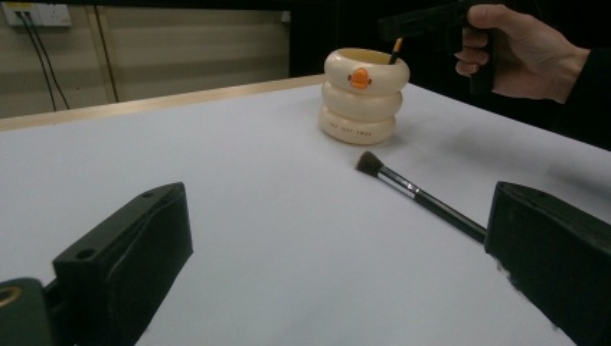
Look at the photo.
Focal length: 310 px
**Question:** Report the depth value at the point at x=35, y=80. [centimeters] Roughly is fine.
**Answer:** About 114 centimeters.

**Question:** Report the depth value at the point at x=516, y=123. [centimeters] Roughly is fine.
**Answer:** About 52 centimeters.

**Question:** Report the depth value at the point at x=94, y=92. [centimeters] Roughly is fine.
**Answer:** About 130 centimeters.

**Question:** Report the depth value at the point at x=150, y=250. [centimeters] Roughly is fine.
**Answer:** About 7 centimeters.

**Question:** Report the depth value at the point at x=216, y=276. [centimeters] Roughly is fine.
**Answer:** About 21 centimeters.

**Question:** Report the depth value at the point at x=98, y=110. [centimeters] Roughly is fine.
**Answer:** About 45 centimeters.

